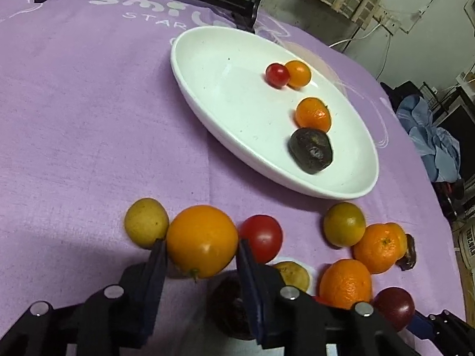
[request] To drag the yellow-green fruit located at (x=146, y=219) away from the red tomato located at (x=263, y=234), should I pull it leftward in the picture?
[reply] yes
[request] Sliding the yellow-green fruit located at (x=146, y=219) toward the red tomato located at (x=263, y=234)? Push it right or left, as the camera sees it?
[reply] right
